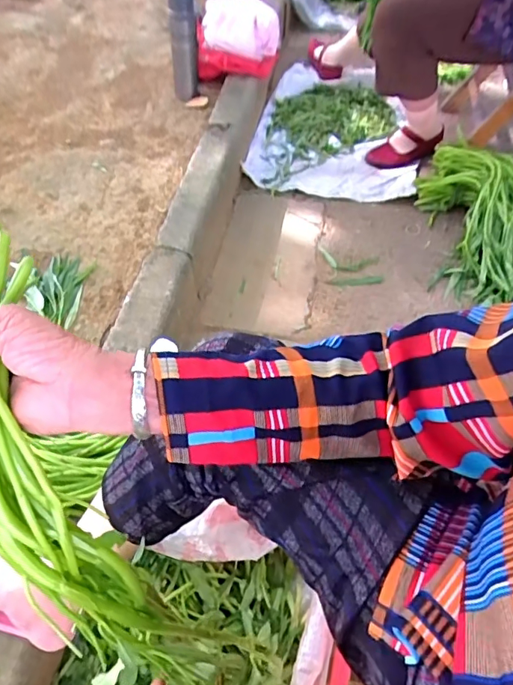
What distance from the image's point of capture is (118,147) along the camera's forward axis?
49.04 inches

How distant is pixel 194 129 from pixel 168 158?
14.1cm

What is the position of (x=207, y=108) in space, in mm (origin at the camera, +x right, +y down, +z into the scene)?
(-131, -620, 1303)

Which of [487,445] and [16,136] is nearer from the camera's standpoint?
[487,445]

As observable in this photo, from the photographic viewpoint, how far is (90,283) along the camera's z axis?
3.057 ft

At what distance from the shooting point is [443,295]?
1.077m

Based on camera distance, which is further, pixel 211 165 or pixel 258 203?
pixel 258 203

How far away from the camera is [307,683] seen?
53.0 cm

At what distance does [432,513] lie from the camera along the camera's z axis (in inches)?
13.15

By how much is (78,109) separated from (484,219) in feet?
3.607

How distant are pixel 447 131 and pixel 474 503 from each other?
5.039ft

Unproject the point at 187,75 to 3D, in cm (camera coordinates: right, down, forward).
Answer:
(-19.2, -73.1, 135.3)

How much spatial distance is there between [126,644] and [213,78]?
1456 mm

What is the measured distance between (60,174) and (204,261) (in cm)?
44.4

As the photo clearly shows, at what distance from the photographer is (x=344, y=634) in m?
0.345

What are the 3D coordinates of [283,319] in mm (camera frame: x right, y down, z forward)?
(54, -48, 1010)

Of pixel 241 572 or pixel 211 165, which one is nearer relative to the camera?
pixel 241 572

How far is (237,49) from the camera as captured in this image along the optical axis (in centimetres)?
137.5

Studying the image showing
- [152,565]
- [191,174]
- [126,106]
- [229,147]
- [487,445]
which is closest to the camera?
[487,445]

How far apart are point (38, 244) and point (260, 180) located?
0.603m

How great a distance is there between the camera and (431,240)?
3.879ft

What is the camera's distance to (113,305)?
2.947 feet

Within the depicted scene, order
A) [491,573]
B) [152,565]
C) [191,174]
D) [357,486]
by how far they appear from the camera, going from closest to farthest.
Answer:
[491,573]
[357,486]
[152,565]
[191,174]
